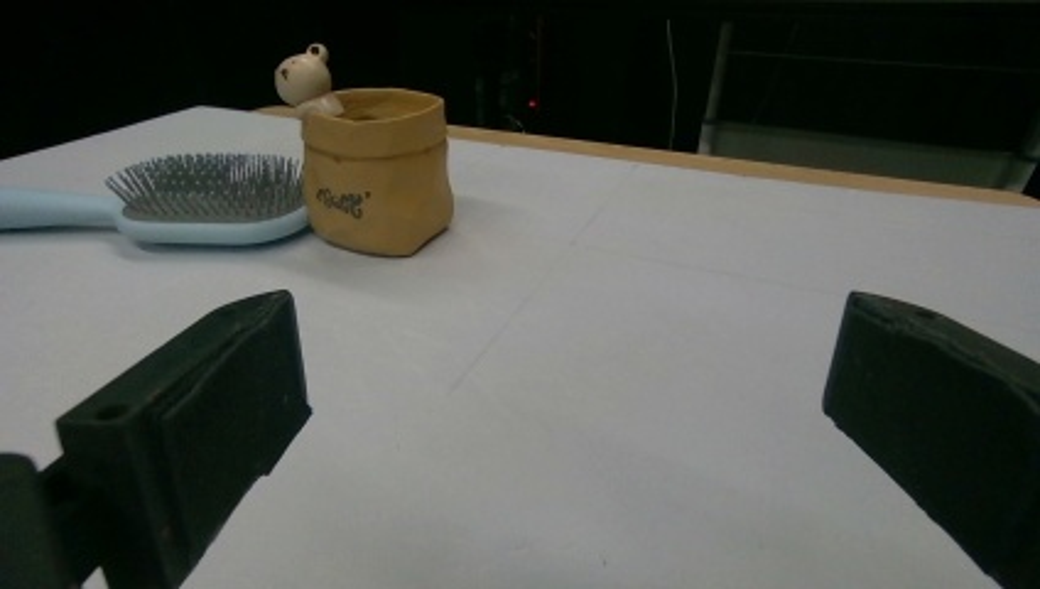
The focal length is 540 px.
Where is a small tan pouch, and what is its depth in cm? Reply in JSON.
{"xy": [376, 187], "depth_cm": 27.4}
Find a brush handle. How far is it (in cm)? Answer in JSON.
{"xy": [30, 207], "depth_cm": 32.1}
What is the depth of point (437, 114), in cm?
27.8
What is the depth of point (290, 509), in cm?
16.5
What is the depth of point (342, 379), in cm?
21.5
